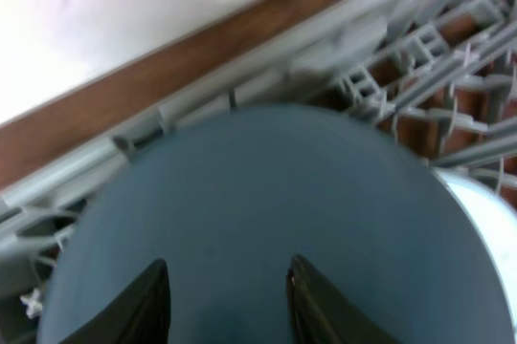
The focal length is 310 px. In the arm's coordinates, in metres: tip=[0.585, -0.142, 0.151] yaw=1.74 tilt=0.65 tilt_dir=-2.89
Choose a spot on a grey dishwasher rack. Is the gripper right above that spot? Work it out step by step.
Grey dishwasher rack: pixel (25, 243)
Spot straight below the gripper: (236, 256)
Error right in the picture ~ -0.147 m
Error up in the picture ~ 0.010 m
Picture right, in the arm's axes = (cos(yaw), sin(yaw)) = (cos(1.74), sin(1.74)) = (-0.168, 0.986)
Picture up, in the arm's axes = (-sin(yaw), cos(yaw)) = (-0.986, -0.168)
Move = error right * picture right + error up * picture up = -0.147 * (-0.168, 0.986) + 0.010 * (-0.986, -0.168) = (0.015, -0.147) m
New position = tip + move = (0.585, -0.142) + (0.015, -0.147) = (0.600, -0.289) m
Distance to move = sqrt(0.015**2 + (-0.147)**2) = 0.148 m
Lined up (within 0.02 m)? 0.148 >= 0.02, so no
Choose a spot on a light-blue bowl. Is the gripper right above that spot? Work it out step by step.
Light-blue bowl: pixel (505, 234)
Spot straight below the gripper: (236, 256)
Error right in the picture ~ 0.131 m
Error up in the picture ~ 0.016 m
Picture right, in the arm's axes = (cos(yaw), sin(yaw)) = (cos(1.74), sin(1.74)) = (-0.168, 0.986)
Picture up, in the arm's axes = (-sin(yaw), cos(yaw)) = (-0.986, -0.168)
Move = error right * picture right + error up * picture up = 0.131 * (-0.168, 0.986) + 0.016 * (-0.986, -0.168) = (-0.038, 0.126) m
New position = tip + move = (0.585, -0.142) + (-0.038, 0.126) = (0.547, -0.016) m
Distance to move = sqrt((-0.038)**2 + 0.126**2) = 0.132 m
Lined up (within 0.02 m)? 0.132 >= 0.02, so no
